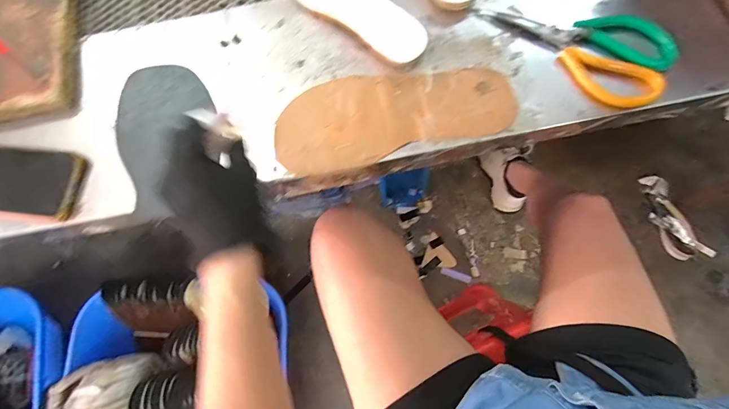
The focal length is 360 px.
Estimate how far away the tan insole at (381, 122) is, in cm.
38.1
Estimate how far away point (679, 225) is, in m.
1.014
